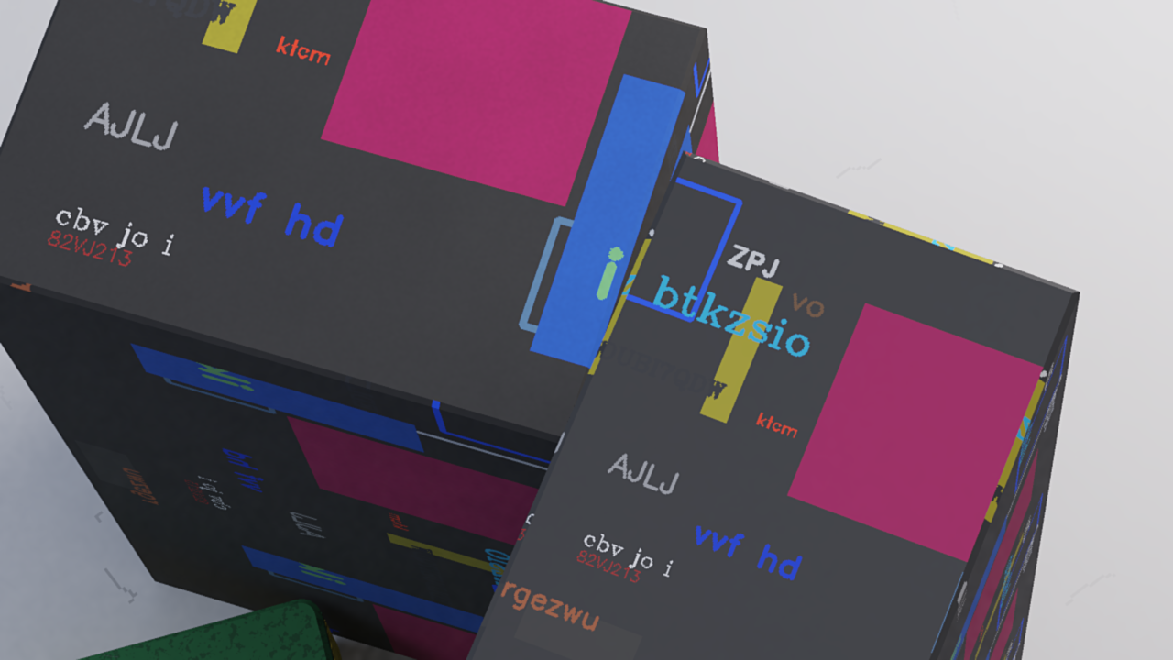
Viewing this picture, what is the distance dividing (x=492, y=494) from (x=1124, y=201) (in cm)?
19.5

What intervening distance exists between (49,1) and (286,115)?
0.686 ft

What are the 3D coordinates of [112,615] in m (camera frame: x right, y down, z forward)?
(-0.088, 0.053, 0.716)

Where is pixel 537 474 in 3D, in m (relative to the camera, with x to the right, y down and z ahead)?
(-0.007, 0.021, 0.561)

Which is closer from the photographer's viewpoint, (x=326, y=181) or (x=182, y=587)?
(x=326, y=181)

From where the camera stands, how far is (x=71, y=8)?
0.568 meters

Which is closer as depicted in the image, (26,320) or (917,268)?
(917,268)

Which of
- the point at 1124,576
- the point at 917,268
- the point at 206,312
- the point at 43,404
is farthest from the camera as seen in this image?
the point at 1124,576

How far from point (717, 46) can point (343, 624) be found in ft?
0.445

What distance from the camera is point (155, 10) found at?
567 millimetres

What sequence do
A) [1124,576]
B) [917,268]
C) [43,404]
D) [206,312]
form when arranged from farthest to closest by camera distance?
1. [1124,576]
2. [43,404]
3. [206,312]
4. [917,268]

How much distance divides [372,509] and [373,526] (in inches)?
0.44

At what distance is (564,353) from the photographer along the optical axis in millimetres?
546

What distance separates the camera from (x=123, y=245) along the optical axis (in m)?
0.556

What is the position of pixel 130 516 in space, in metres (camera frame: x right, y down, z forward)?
(-0.079, 0.032, 0.672)

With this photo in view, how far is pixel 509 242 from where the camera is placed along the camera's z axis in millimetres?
552

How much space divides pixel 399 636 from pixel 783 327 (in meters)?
0.249

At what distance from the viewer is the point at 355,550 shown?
64.2 cm

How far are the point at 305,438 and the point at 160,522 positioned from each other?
9.2 centimetres

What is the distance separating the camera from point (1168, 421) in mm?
714

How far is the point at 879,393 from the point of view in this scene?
45.5cm

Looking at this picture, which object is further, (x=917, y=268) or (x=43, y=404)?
(x=43, y=404)

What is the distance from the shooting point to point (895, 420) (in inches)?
17.85
